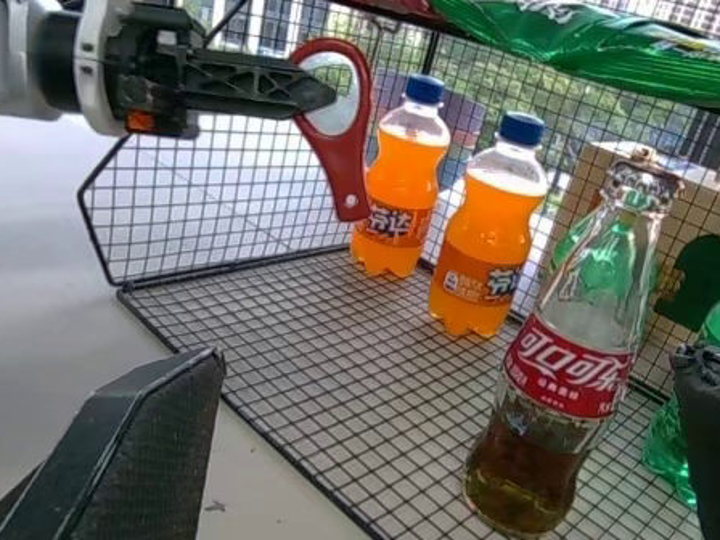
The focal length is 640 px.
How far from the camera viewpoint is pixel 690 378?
9.1 cm

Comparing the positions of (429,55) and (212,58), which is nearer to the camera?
(212,58)

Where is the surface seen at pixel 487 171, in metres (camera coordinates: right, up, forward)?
(0.085, 0.065, 0.419)

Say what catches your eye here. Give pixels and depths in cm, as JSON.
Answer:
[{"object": "bottle", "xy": [569, 373], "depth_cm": 26.9}]

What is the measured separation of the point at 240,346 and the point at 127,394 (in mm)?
317

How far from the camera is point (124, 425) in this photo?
0.235 feet

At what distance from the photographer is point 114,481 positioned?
2.58 inches

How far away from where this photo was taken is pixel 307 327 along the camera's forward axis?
0.427 metres

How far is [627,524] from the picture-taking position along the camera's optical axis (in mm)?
312

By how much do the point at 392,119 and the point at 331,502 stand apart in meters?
0.304

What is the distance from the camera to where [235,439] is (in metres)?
0.320

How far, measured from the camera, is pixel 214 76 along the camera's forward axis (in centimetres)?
30.8

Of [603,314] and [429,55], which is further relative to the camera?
[429,55]

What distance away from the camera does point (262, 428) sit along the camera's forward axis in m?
0.329

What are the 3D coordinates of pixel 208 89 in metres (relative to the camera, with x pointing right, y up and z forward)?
(-0.072, 0.086, 0.311)

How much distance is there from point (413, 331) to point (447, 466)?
0.135m

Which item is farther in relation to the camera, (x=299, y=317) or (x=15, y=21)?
(x=299, y=317)

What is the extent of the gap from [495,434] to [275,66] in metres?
0.205
